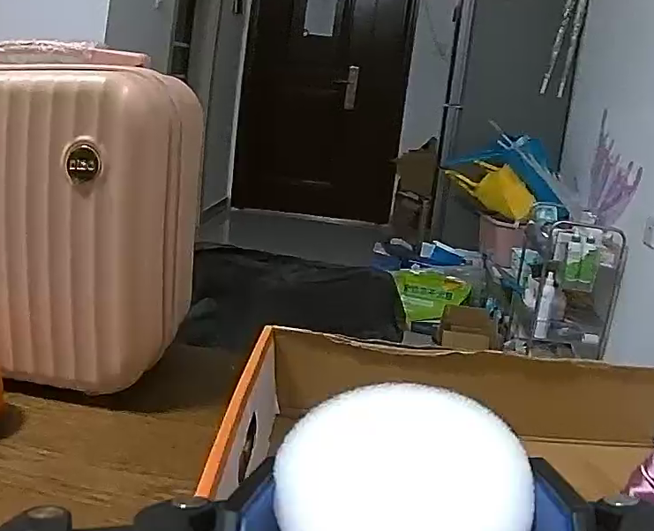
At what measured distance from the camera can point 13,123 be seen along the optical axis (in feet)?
1.354

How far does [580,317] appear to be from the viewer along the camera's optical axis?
6.551ft

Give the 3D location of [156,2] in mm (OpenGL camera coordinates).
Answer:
(-864, 1299, -3016)

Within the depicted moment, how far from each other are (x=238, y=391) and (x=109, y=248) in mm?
145

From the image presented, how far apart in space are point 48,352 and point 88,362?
34mm

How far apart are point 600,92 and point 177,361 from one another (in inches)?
91.04

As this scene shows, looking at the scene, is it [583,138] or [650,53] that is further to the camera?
[583,138]

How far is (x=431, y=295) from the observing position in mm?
2626

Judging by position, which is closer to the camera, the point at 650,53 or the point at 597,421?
the point at 597,421

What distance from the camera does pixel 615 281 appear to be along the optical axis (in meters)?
1.927

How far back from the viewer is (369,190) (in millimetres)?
4867

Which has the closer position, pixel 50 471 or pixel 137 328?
pixel 50 471

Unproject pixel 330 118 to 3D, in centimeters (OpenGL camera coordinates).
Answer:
(1.3, 107.5, -476.3)

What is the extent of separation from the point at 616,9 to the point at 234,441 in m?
2.483

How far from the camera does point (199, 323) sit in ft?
4.320

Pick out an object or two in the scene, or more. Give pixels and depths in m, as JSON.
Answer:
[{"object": "light puff", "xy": [401, 497], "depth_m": 0.117}, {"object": "table", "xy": [60, 465], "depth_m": 0.391}]

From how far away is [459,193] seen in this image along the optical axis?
2920 millimetres

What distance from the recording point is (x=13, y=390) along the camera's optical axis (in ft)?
1.558
